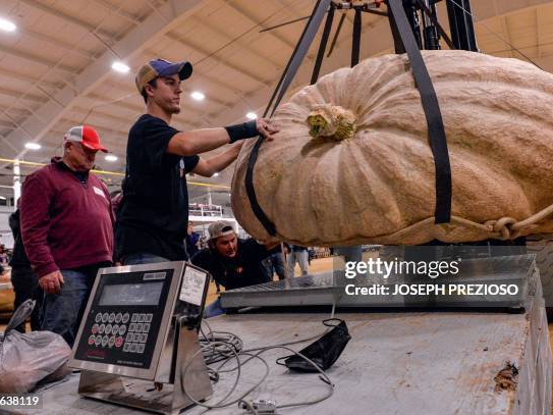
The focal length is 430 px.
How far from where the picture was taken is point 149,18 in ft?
33.7

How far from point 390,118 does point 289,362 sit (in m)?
0.82

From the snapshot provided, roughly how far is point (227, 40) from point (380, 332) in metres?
11.3

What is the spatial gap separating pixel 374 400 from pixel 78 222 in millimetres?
2013

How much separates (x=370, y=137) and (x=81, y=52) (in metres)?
12.0

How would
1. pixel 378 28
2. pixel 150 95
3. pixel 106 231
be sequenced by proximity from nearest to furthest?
pixel 150 95
pixel 106 231
pixel 378 28

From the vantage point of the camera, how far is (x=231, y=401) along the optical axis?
0.98 metres

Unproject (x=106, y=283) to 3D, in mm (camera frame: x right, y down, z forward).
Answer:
(-468, 210, 1191)

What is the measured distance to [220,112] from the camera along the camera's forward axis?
1596 cm

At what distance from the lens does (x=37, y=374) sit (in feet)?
3.78

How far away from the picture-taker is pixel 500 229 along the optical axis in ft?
4.35

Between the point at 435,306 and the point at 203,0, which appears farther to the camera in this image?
the point at 203,0

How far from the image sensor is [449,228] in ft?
4.51

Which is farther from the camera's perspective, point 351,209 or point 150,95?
point 150,95

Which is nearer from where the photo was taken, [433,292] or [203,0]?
[433,292]

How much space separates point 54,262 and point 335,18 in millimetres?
10681

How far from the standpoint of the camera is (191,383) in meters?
0.97

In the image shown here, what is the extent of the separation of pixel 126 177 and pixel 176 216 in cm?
28

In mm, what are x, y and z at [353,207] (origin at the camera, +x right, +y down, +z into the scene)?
(250, 0, 1396)

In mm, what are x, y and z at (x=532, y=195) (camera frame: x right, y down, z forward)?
(801, -38, 1356)

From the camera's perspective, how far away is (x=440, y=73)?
1438mm

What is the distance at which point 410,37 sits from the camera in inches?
58.6

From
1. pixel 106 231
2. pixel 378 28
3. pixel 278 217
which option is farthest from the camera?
pixel 378 28
